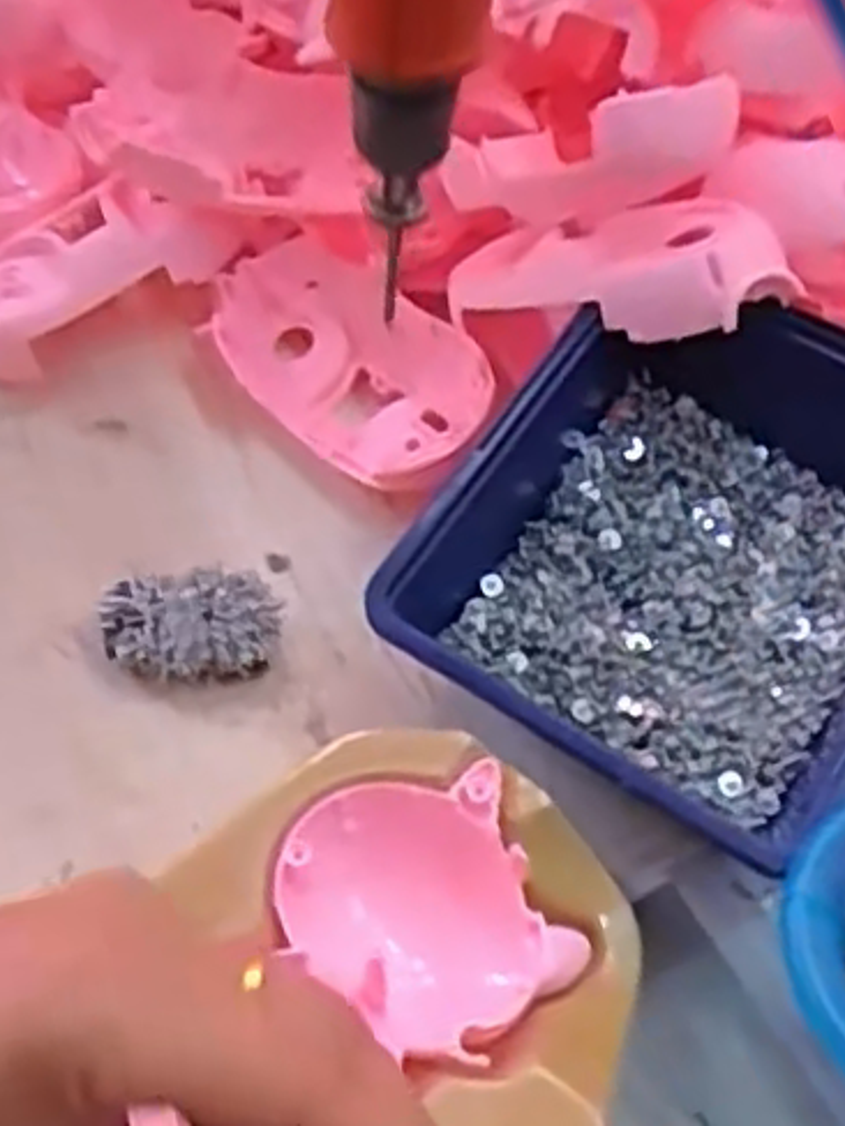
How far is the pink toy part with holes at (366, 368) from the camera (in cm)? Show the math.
Edges: (223, 274), (465, 447)
Real size ≈ 10.9 cm
Size in pixels = √((465 − 223)² + (447 − 274)²) = 297 px
Focal length ≈ 1330 px
Depth = focal length × real size / size in pixels = 1330 × 10.9 / 297 = 48.8 cm
